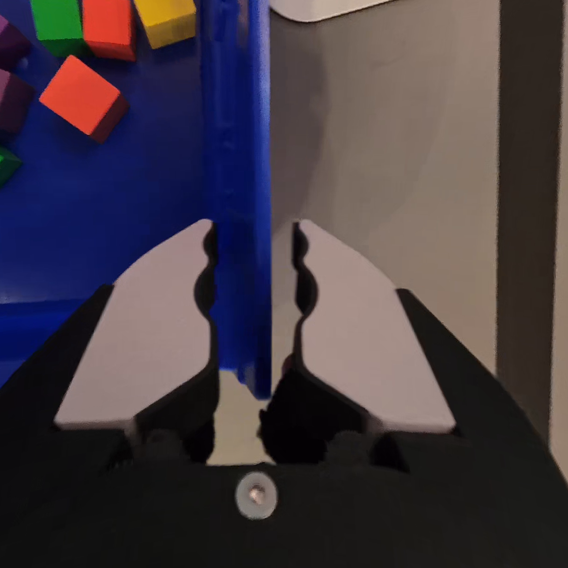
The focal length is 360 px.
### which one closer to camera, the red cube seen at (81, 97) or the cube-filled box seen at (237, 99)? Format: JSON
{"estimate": "cube-filled box"}

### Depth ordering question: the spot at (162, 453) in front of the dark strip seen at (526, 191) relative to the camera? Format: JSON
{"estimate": true}

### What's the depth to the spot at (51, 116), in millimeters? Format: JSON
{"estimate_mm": 166}

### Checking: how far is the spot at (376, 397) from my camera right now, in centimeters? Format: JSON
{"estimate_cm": 7.1}

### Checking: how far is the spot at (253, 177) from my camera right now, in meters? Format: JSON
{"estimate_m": 0.105}

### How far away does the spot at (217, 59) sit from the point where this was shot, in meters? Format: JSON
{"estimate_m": 0.133}

